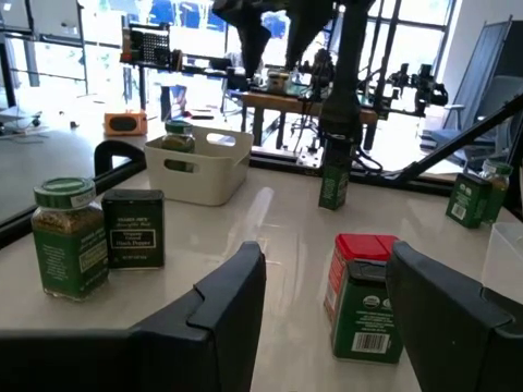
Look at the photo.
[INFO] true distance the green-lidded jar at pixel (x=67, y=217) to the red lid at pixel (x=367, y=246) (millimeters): 284
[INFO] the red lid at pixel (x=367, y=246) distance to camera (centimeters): 32
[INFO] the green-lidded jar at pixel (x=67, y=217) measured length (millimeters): 128
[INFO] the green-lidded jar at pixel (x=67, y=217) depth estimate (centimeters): 33
